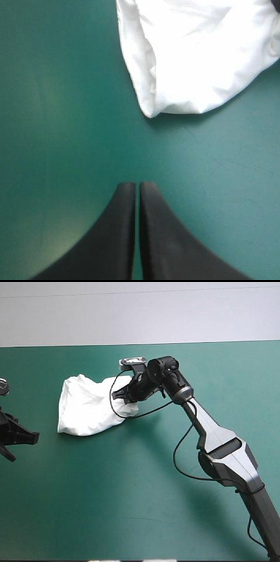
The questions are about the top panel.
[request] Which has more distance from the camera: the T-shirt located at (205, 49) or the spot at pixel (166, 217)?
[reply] the T-shirt located at (205, 49)
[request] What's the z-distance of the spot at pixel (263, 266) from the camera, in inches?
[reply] about 13.5 in
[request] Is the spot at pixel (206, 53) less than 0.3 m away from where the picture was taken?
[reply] nope
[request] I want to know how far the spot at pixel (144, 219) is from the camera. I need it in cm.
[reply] about 9.4 cm
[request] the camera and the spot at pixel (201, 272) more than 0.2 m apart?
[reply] nope
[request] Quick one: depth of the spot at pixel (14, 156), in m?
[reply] about 0.430 m
